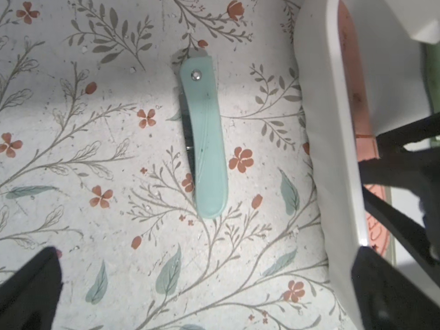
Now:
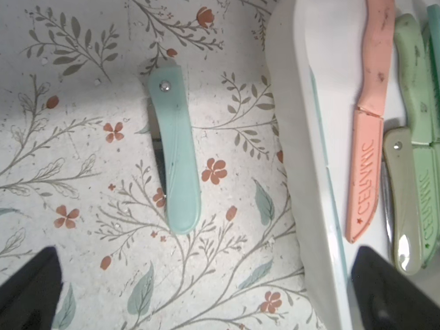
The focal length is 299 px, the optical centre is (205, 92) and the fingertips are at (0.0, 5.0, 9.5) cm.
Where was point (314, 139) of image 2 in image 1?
[344, 130]
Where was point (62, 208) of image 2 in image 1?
[97, 188]
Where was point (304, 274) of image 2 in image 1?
[328, 265]
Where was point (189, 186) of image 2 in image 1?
[216, 173]
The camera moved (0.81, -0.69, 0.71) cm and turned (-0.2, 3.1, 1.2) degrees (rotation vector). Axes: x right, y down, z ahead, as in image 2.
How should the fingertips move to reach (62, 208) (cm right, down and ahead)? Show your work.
Match in image 1: (97, 188)
Lens distortion: small
With the camera's turn undone = (97, 188) rotated by (0.2, -3.1, -1.2) degrees = (81, 191)
Disparity in x = 81 - 62 = 19 px
Pixels from centre = 81 - 205 = -124 px
Depth = (focal length * move right - pixels from centre * move ahead) / disparity = (299 * 0.81 - (-124) * 0.71) / 19 = (242.19 - (-88.04)) / 19 = 330.23 / 19 = 17.4 cm
Right of the camera: about -8.3 cm
Down from the camera: about 6.4 cm
From the fingertips = (right, down, depth) - fingertips = (-8.3, 6.4, 17.4) - (0.0, 5.0, 9.5) = (-8.3, 1.4, 7.9) cm
Between the fingers? no
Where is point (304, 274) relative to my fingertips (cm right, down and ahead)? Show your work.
Match in image 1: (328, 265)
Lens distortion: small
With the camera's turn undone = (328, 265) rotated by (0.2, -3.1, -1.2) degrees = (313, 258)
Disparity in y = 258 - 274 = -16 px
Pixels from centre = 258 - 92 = 166 px
Depth = (focal length * move down - pixels from centre * move ahead) / disparity = (299 * (-0.69) - 166 * 0.71) / (-16) = (-206.31 - 117.86) / (-16) = -324.17 / (-16) = 20.3 cm
Right of the camera: about 6.7 cm
Down from the camera: about 11.7 cm
From the fingertips = (right, down, depth) - fingertips = (6.7, 11.7, 20.3) - (0.0, 5.0, 9.5) = (6.7, 6.7, 10.8) cm
Between the fingers? no
